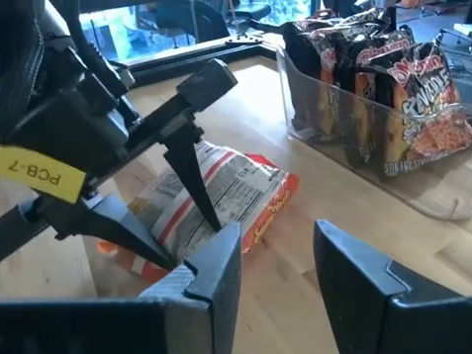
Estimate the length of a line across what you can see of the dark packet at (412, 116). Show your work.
True size: about 11.0 cm
Edges: (387, 53), (430, 161)
Apparent size = sqrt((430 - 387)^2 + (161 - 53)^2) = 116 px
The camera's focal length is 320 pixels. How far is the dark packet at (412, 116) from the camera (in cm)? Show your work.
Depth = focal length * true size / apparent size = 320 * 11.0 / 116 = 30.3 cm
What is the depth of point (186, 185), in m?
0.22
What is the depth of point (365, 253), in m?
0.08
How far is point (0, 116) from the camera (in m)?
0.14
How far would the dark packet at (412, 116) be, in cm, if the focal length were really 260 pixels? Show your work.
Depth = focal length * true size / apparent size = 260 * 11.0 / 116 = 24.7 cm
